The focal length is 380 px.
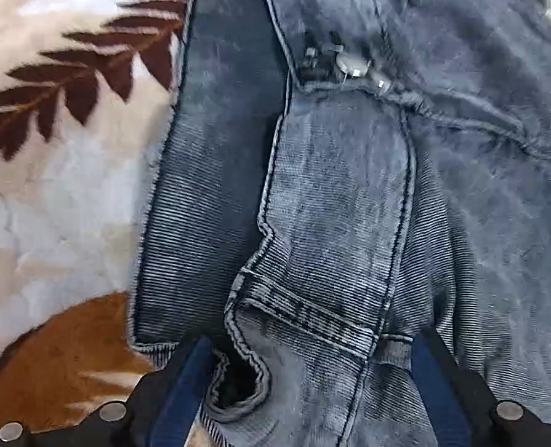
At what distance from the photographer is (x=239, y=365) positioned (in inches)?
5.10

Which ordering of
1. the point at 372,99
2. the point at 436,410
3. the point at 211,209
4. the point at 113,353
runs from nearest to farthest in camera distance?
1. the point at 436,410
2. the point at 113,353
3. the point at 211,209
4. the point at 372,99

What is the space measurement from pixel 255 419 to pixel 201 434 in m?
0.024

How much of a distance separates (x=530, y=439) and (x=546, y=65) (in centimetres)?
26.9

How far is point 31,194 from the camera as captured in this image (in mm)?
119

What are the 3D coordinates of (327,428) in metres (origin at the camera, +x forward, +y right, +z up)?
(0.130, 0.019, -0.079)

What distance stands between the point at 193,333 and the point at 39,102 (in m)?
0.111

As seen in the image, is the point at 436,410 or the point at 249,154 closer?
the point at 436,410

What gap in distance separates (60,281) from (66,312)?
1.1cm

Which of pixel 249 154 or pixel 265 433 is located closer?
pixel 265 433

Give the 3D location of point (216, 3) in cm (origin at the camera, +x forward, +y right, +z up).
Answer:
(16.2, -3.1, 10.8)

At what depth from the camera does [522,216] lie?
0.193 m

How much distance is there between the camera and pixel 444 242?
16.0cm

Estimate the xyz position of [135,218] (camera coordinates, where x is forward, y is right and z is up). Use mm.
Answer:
(131, -51, 2)

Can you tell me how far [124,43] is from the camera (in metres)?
0.145

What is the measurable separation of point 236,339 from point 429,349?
65mm

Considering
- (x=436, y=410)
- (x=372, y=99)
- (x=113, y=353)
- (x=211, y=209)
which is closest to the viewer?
(x=436, y=410)

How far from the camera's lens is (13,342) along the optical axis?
106 mm

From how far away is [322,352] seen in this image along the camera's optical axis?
0.137 m

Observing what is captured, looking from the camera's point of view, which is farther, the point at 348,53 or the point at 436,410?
the point at 348,53

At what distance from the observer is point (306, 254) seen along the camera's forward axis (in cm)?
14.3

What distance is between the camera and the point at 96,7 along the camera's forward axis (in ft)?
0.472

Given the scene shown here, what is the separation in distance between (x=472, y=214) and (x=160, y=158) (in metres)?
0.151
